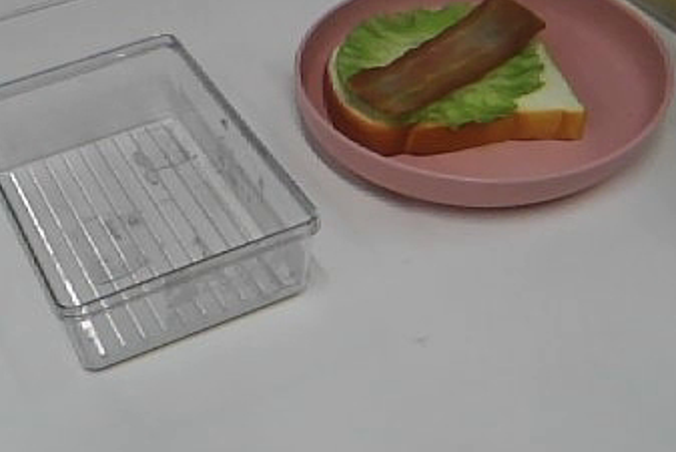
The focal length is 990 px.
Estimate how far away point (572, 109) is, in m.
0.545
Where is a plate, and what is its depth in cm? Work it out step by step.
Location: (612, 55)
Edges: (297, 87), (670, 87)
Span in the image = 670 − 297 = 373 px
Actual span ≈ 20.4 cm
Depth = focal length × actual span / span in the image = 990 × 20.4 / 373 = 54.1 cm
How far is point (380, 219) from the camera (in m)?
0.534
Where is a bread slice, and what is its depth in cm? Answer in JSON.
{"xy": [550, 113], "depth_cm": 54.7}
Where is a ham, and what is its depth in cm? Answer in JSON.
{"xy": [496, 33], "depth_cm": 57.2}
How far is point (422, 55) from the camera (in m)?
0.570
